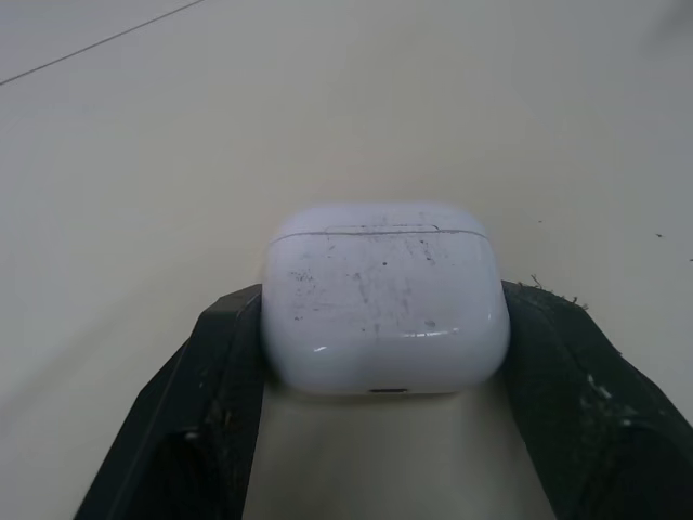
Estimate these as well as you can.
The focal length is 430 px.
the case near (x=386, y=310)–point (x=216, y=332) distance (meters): 0.031
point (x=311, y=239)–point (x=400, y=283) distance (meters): 0.021
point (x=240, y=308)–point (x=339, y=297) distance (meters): 0.019
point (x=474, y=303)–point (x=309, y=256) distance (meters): 0.034
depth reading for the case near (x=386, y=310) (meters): 0.080
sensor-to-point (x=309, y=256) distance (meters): 0.086
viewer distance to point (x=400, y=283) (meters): 0.082
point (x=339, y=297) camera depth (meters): 0.081
